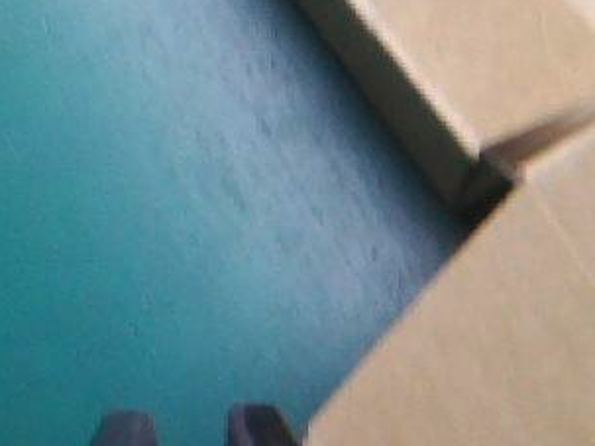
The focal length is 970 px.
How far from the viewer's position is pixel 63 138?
0.388 m

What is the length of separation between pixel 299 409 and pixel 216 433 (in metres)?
0.032

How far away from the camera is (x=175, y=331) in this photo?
366 millimetres

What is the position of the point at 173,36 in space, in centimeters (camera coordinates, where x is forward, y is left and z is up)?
(39.2, 5.0, 7.6)

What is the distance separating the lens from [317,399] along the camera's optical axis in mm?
357

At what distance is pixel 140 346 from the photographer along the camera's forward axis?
1.203 feet

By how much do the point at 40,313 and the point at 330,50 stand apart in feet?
0.502

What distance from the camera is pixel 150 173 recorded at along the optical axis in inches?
14.97

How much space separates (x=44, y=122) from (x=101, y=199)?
42 mm

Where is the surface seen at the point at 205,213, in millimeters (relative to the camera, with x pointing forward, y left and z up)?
(374, 36, 4)

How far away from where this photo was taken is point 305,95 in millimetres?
380

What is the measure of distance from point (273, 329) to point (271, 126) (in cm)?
7.9

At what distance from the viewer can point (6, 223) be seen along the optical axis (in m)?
0.383

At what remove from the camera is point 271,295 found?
0.365m

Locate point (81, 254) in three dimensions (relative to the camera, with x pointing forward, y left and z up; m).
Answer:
(0.377, 0.085, -0.012)

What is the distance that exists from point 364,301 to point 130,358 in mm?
91

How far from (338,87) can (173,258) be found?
9.2 cm

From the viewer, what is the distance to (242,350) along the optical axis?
1.189ft
